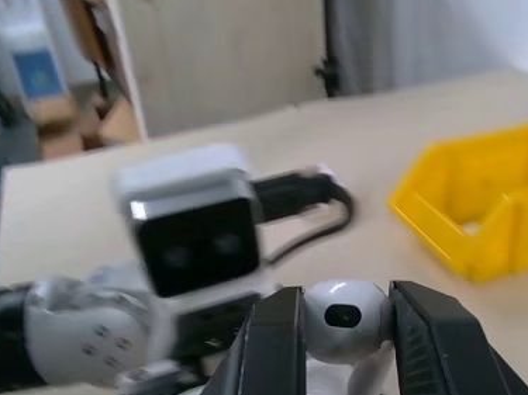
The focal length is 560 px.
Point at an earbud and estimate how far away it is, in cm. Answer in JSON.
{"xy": [348, 311], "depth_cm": 9.7}
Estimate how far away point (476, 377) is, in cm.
6.8
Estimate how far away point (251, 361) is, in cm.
7.1
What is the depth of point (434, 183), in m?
0.477
